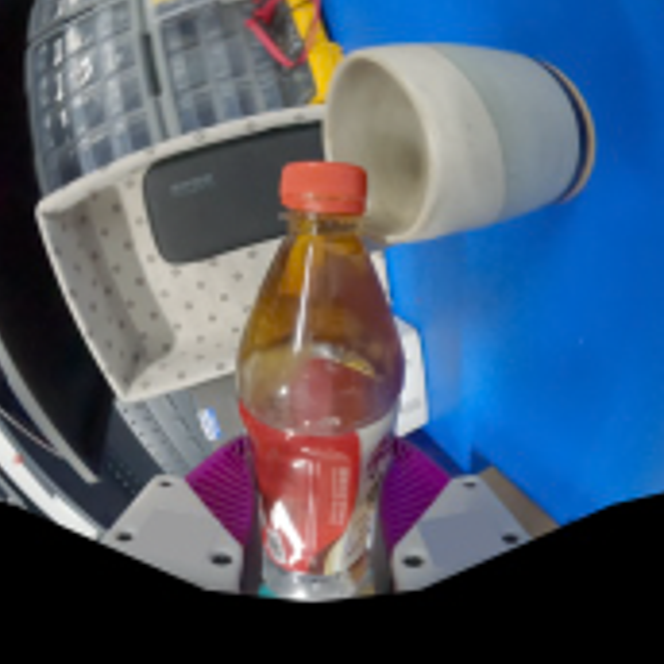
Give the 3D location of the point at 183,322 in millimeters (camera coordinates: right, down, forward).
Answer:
(-187, -9, 398)

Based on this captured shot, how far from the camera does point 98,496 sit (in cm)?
57.2

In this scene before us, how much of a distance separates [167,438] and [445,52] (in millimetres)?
805

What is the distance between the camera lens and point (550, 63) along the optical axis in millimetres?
91

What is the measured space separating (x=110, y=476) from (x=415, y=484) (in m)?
0.888

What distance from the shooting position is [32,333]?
0.935ft

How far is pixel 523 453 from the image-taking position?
0.785ft

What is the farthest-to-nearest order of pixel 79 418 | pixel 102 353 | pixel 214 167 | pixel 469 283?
pixel 79 418 → pixel 102 353 → pixel 214 167 → pixel 469 283

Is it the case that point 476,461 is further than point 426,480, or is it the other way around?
point 476,461

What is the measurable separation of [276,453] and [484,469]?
0.981 ft

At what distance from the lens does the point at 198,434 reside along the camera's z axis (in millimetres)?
701

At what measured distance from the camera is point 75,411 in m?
0.341

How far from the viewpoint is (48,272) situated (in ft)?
1.192

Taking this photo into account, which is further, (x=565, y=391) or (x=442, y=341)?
(x=442, y=341)

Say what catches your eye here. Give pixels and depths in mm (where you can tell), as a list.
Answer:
- orange-red cap (326, 191): 85 mm
- clear plastic bottle (314, 368)
- cream-coloured cup (461, 137): 76 mm
- black case (171, 252): 287 mm

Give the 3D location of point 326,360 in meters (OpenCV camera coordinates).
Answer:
(-0.002, 0.008, 0.091)

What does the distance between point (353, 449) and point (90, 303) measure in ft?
1.131

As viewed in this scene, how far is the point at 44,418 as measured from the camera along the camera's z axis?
262 millimetres
